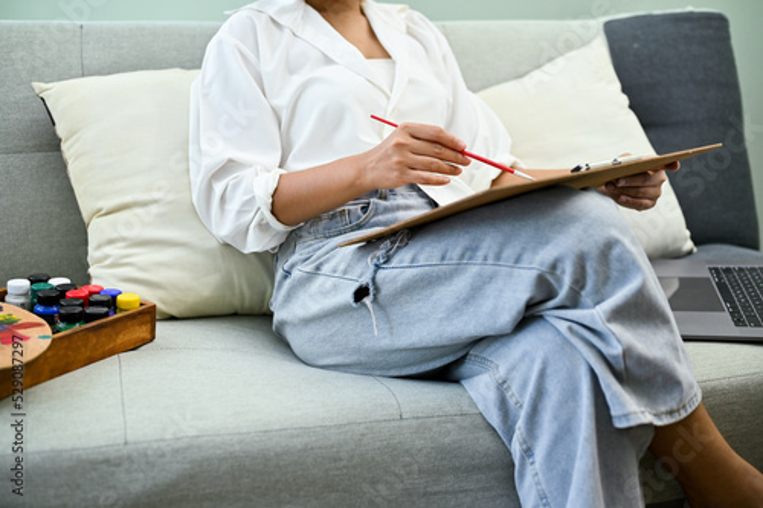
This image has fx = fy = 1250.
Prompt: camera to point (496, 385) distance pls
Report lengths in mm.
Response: ~1552 millimeters

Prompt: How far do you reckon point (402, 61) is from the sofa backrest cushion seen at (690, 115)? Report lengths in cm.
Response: ~67.1 centimeters

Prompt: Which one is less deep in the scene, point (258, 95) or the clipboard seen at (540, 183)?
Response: the clipboard seen at (540, 183)

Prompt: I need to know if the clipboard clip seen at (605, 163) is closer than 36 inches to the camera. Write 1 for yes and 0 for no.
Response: 0

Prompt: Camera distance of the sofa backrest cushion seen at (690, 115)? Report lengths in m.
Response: ~2.274 meters

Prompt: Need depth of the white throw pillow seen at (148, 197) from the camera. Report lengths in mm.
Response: ~1864 millimeters

